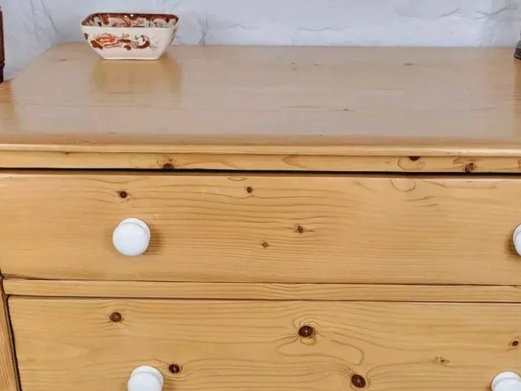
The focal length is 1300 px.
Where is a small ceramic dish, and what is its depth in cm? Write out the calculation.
Location: (130, 34)
Opposite edges: (84, 34), (176, 33)
Size in the image = √((176 - 84)² + (34 - 33)²) = 92 px
Physical size ≈ 13.2 cm
Distance from the camera = focal length · physical size / size in the image = 1300 · 13.2 / 92 = 186.5 cm
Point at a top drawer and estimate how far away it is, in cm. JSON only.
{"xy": [332, 225], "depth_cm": 158.6}
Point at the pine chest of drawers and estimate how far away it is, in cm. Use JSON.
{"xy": [329, 329], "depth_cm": 165.4}
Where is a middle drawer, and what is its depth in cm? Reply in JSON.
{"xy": [329, 374], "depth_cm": 168.6}
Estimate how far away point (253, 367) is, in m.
1.682
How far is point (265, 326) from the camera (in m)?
1.654
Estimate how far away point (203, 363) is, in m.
1.683
